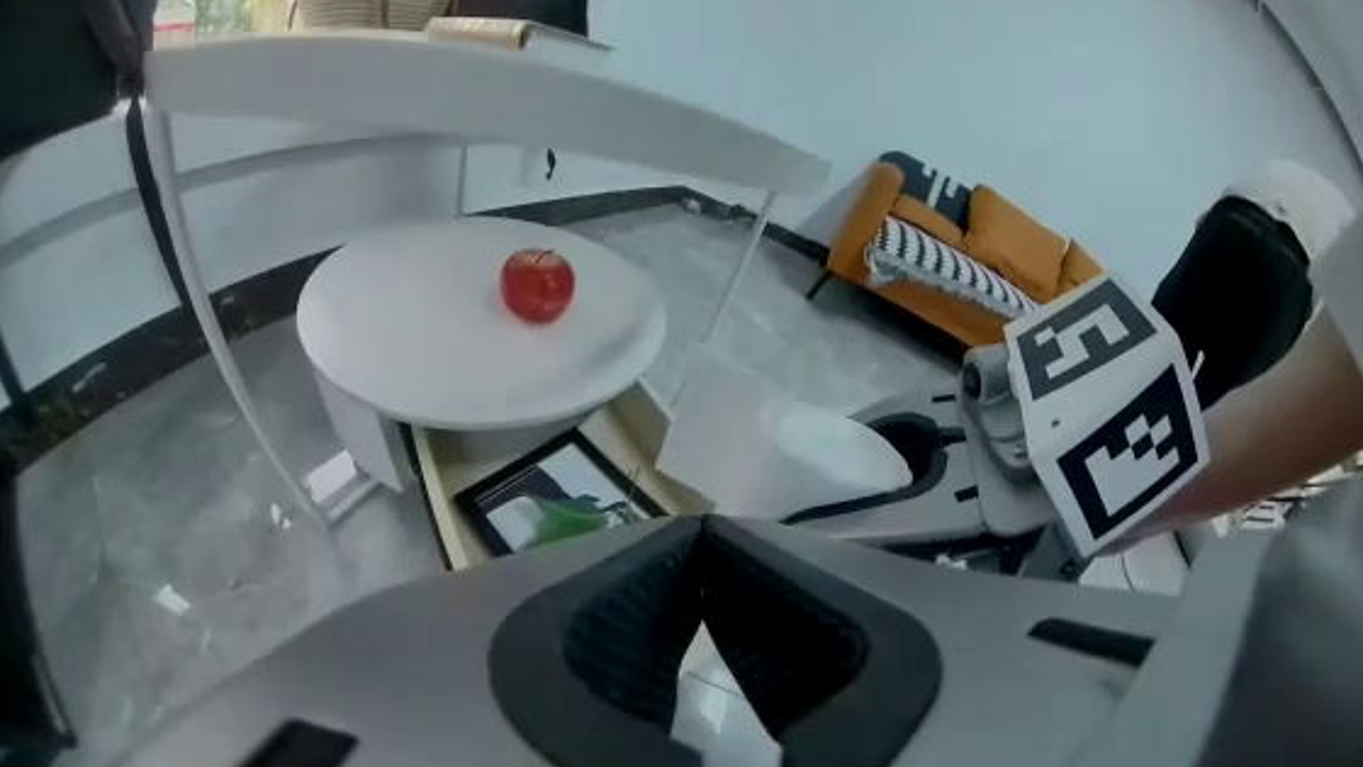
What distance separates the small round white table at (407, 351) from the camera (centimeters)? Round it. 29cm.
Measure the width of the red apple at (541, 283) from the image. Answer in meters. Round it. Maybe 0.08m.
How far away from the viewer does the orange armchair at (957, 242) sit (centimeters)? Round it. Its depth is about 139cm.
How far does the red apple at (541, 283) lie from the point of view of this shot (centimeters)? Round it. It's about 36cm away.
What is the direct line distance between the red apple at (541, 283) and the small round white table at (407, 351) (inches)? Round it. Straight line: 6in.
